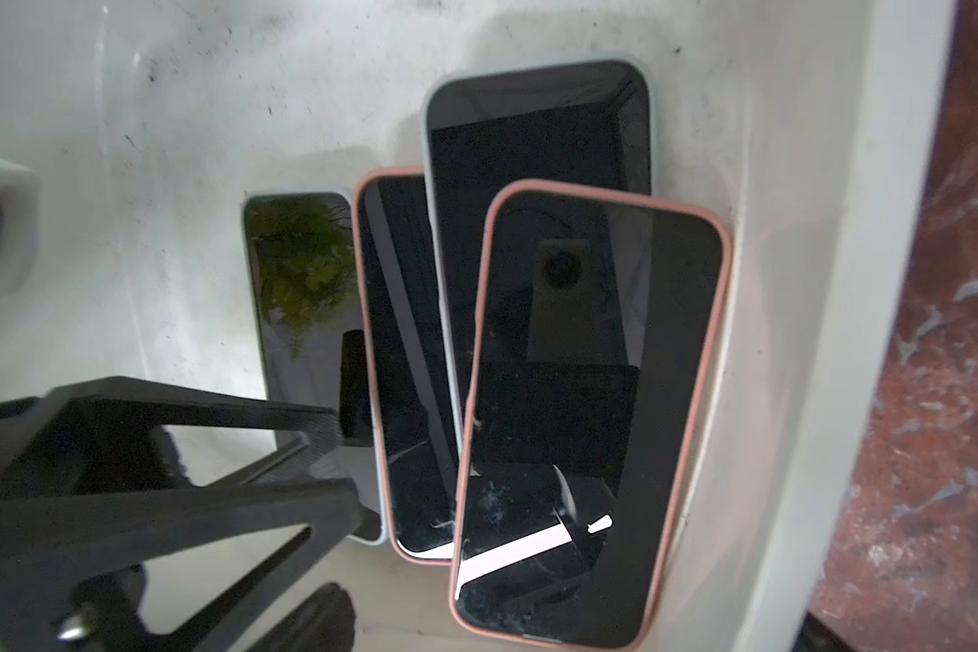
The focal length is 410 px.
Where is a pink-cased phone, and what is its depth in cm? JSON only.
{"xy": [525, 186], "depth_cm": 12.2}
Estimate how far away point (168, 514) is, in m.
0.10
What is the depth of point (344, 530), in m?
0.14
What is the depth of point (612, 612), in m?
0.15
